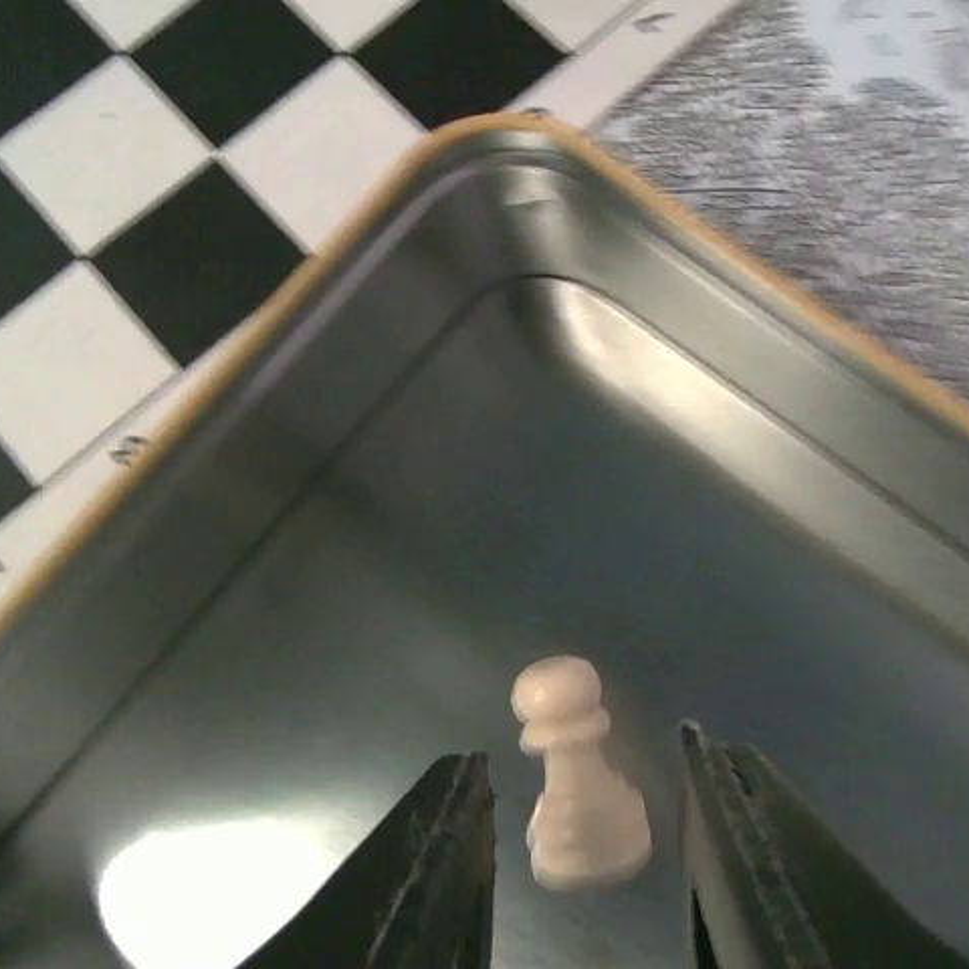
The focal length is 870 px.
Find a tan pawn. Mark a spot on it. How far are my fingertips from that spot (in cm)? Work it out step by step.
Where the fingertips would meet: pixel (604, 800), depth ~ 9.5 cm
Tan pawn: pixel (586, 836), depth ~ 15.5 cm
Ahead = object depth - fingertip depth = 15.5 - 9.5 = 6.0 cm
Right of the fingertips ~ -0.2 cm
Down from the fingertips ~ 2.8 cm
Total distance = sqrt(ahead**2 + right**2 + down**2) = sqrt(6.0**2 + (-0.2)**2 + 2.8**2) = 6.6 cm
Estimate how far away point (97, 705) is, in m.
0.16
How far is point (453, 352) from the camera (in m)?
0.18
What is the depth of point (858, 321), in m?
0.18
